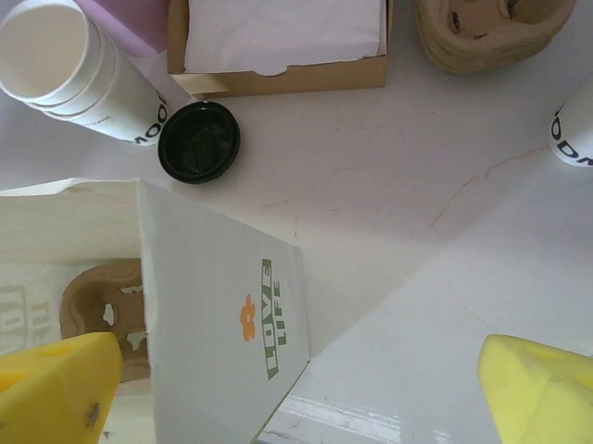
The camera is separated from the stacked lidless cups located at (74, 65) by 0.271 m.
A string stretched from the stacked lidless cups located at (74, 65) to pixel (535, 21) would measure 0.359 m.
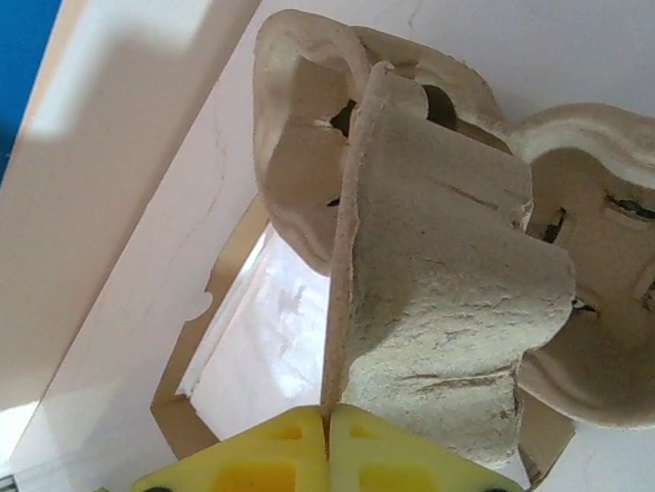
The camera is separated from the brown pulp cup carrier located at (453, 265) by 0.107 m.
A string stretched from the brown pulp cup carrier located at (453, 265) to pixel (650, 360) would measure 0.123 m.
